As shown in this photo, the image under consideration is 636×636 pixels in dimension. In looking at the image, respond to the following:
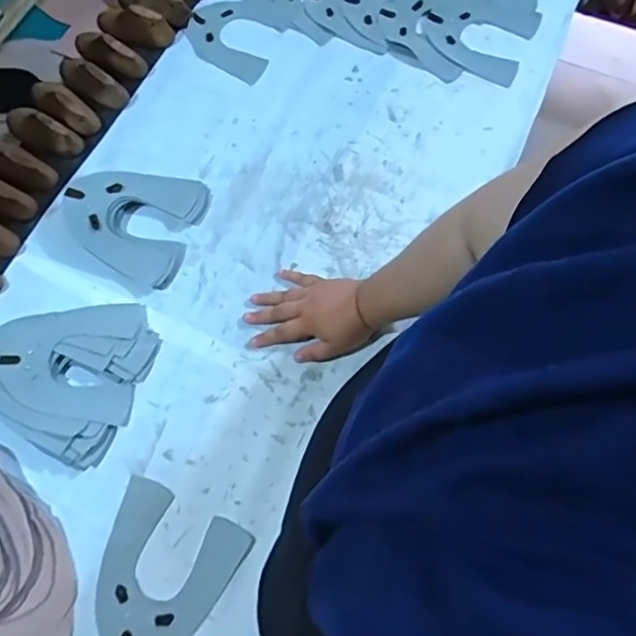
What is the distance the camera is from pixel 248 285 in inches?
30.45

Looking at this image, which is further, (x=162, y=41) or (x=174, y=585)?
(x=162, y=41)

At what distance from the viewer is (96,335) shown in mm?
754

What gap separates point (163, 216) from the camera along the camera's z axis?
2.643ft

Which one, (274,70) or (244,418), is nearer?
(244,418)

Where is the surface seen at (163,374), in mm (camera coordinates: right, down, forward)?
(-194, 69, 741)

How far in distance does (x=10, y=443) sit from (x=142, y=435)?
0.17 meters

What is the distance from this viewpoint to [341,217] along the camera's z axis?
2.603 feet

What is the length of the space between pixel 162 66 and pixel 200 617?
76.5 cm

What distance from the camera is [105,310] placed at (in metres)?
0.77

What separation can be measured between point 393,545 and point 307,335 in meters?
0.45

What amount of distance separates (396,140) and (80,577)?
2.222ft

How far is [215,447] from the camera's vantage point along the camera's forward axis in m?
0.72

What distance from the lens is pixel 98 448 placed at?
2.342ft

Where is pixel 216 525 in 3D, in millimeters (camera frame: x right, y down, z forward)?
(-115, 233, 691)

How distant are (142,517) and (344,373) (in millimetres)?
287

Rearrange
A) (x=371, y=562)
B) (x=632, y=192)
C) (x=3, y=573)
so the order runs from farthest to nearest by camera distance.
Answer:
(x=3, y=573)
(x=371, y=562)
(x=632, y=192)

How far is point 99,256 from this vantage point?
0.78 m

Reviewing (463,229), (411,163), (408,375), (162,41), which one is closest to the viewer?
(408,375)

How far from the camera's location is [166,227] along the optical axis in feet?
2.65

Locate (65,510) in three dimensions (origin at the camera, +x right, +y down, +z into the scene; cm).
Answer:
(-29.6, 22.2, 71.0)

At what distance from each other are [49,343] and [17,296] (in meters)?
0.10
